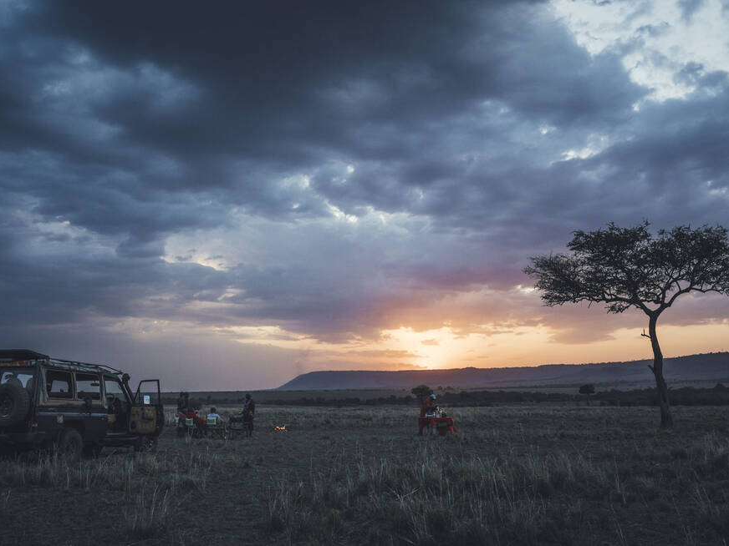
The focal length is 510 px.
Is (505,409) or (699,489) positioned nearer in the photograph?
(699,489)

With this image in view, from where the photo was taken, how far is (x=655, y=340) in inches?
1013

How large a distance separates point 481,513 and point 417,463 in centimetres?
571

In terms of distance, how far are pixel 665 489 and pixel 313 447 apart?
12.8 metres

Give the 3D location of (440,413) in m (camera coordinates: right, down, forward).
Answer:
(3.59, 6.72, 24.24)

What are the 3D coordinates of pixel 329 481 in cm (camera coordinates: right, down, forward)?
(-75, 449, 1089)

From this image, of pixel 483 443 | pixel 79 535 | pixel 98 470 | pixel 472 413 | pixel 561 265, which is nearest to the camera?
pixel 79 535

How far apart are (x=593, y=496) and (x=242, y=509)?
20.7 feet

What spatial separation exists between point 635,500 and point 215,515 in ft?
23.7

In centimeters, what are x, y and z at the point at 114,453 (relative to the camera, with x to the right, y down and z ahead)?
(-837, 606, 1677)

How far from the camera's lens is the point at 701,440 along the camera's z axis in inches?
707

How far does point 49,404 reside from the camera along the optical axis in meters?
13.3

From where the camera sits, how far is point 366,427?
105 feet

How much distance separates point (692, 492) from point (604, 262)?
66.1 ft

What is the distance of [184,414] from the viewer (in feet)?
80.9

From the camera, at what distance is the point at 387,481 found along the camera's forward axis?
1061cm

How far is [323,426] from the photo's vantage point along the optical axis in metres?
32.9

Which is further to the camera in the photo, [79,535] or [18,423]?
[18,423]

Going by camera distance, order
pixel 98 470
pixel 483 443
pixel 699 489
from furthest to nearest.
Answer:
pixel 483 443
pixel 98 470
pixel 699 489

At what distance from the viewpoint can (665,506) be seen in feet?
27.5

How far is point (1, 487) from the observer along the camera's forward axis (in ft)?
34.0

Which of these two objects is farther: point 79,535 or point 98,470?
point 98,470

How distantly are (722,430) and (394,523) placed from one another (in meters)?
21.8
